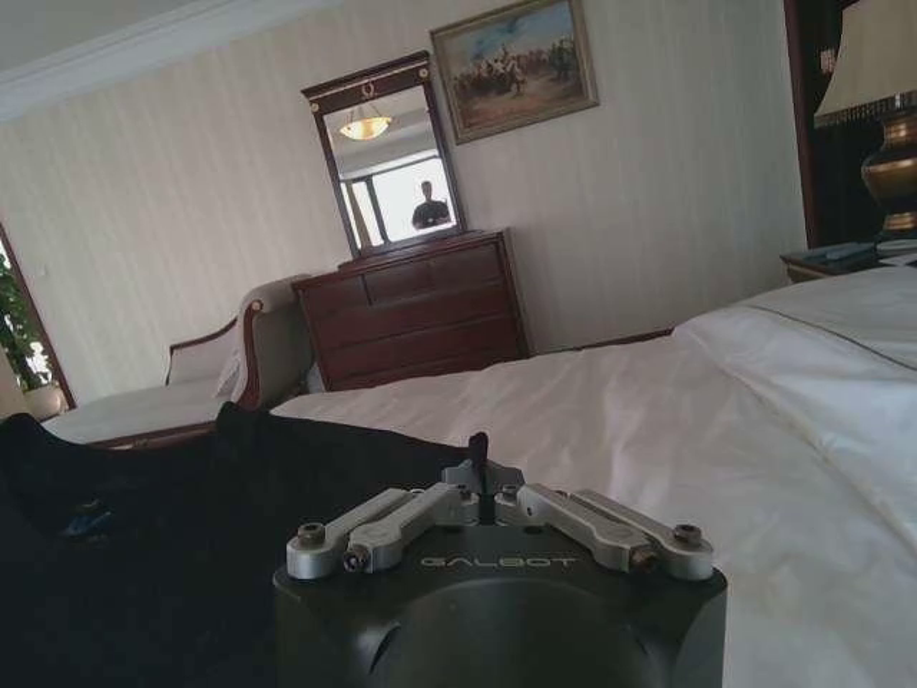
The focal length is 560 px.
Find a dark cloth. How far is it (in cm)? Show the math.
Location: (431, 214)
Opposite edges: (413, 214), (449, 214)
Apparent span = 449 - 413 = 36 px
Real span ≈ 20.8 cm
Depth = focal length * real span / apparent span = 560 * 20.8 / 36 = 323.6 cm
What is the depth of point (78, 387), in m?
3.913
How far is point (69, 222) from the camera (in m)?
3.618
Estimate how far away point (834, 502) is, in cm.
59.4
